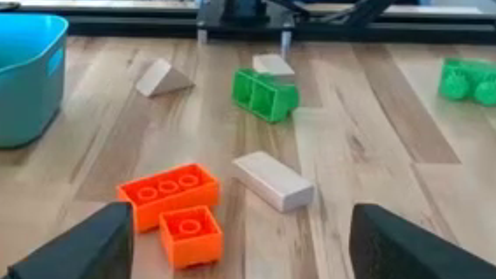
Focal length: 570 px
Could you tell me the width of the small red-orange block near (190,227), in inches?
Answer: 1.4 inches
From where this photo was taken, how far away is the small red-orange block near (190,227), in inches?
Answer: 14.2 inches
